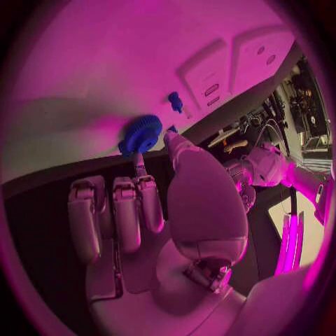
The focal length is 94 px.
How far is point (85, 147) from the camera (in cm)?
10.1
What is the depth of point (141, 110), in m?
0.104
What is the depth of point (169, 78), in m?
0.077
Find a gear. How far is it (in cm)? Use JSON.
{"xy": [144, 134], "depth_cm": 12.8}
